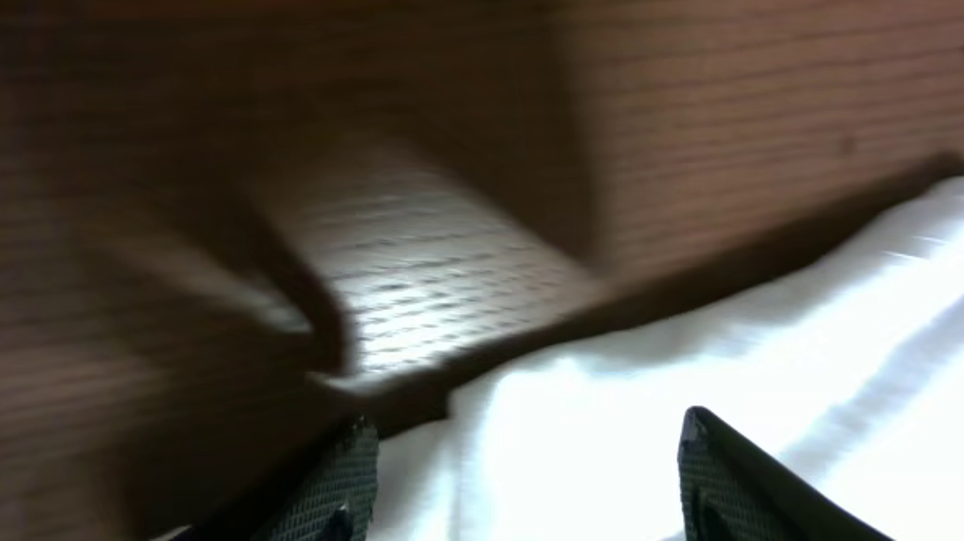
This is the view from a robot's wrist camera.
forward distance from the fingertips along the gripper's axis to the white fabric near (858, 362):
0.040 m
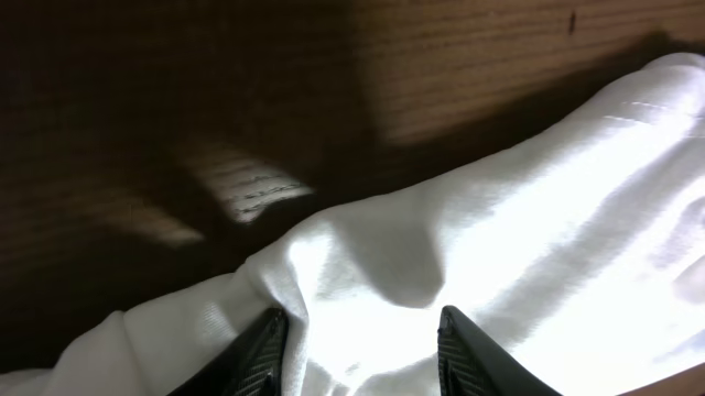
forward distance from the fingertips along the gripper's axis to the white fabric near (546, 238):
0.027 m
